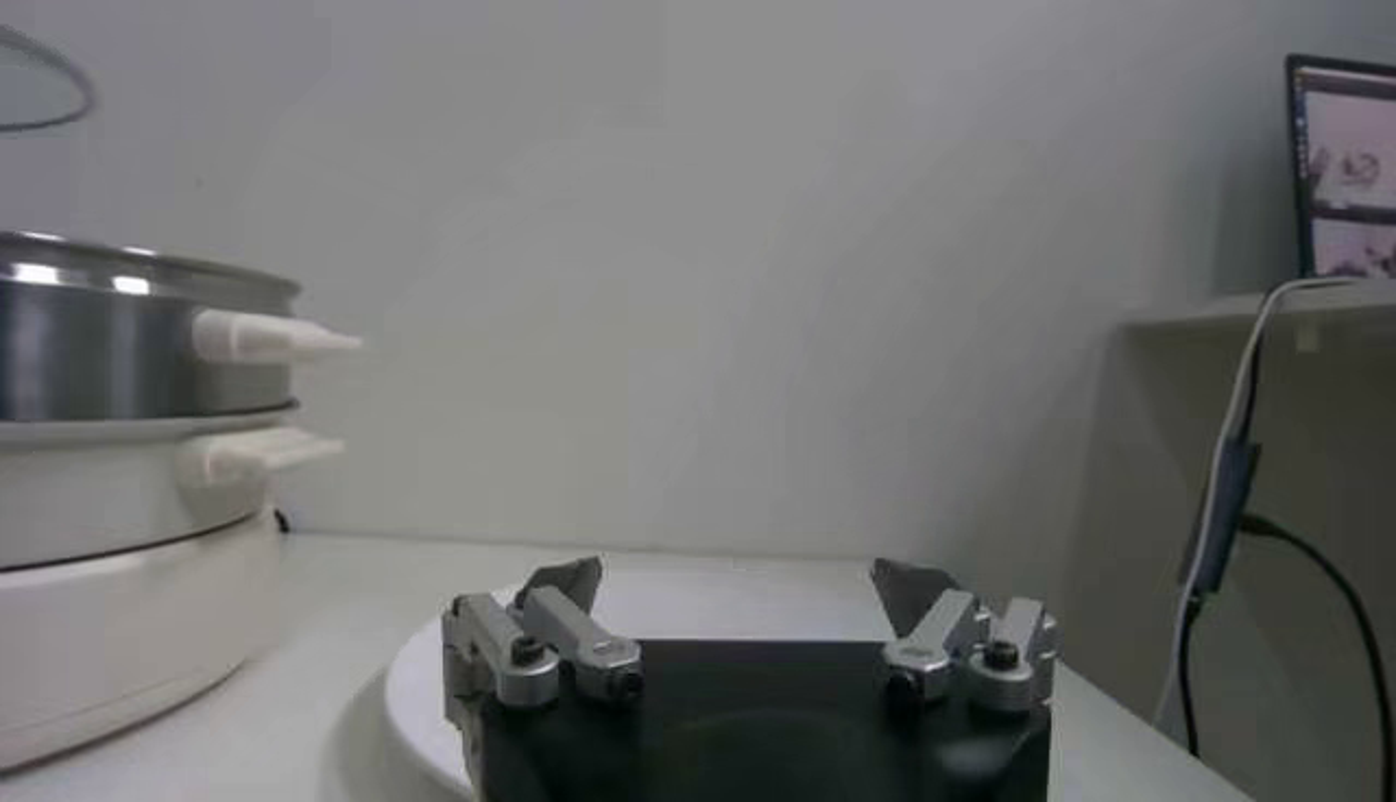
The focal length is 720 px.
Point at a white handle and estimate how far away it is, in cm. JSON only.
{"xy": [241, 338], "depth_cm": 33.3}
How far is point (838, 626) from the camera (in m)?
0.54
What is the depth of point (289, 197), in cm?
67.2
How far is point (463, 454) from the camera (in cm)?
69.5
